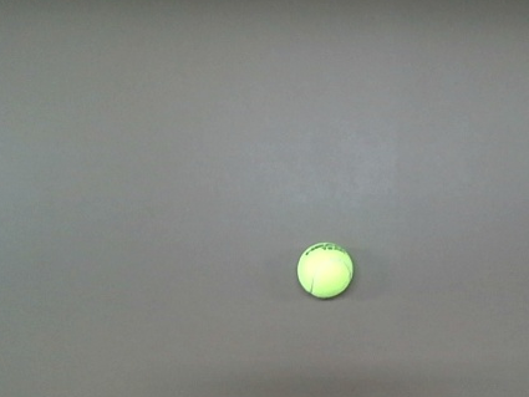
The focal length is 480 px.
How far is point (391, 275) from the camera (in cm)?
61.3
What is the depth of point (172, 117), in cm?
62.4
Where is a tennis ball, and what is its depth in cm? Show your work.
Pixel: (325, 269)
Edges: (325, 243), (325, 298)
Span in pixels = 298 − 243 = 55 px
True span ≈ 6.5 cm
Distance = focal length × true span ÷ span in pixels = 480 × 6.5 ÷ 55 = 56.7 cm
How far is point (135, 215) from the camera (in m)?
0.627
